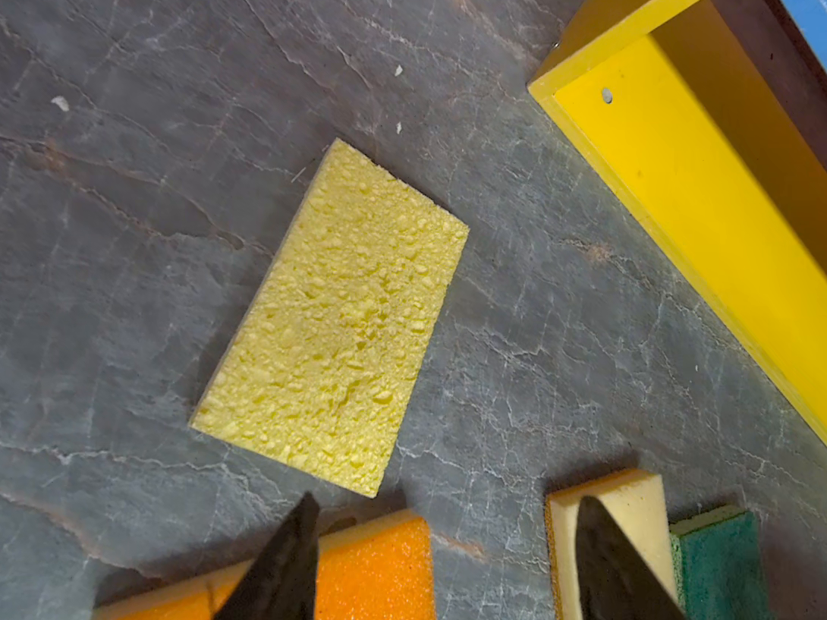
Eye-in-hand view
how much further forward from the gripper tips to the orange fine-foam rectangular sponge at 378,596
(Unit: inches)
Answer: I'd say 2.2 inches.
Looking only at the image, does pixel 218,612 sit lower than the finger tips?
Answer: Yes.
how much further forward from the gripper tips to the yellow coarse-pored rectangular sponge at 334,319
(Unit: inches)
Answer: I'd say 4.4 inches.
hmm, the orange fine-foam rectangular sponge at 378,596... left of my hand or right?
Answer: Should be left.
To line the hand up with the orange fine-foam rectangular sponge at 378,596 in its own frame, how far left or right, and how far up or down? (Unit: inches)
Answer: It's 1.0 inches left and 4.5 inches down in the gripper's frame.
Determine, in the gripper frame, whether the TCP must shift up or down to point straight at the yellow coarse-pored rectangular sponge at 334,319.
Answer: Move down.
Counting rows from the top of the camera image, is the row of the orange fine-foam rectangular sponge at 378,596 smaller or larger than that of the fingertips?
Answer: The row number is larger for the orange fine-foam rectangular sponge at 378,596.
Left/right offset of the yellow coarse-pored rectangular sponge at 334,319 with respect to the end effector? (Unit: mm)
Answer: 43 millimetres left.
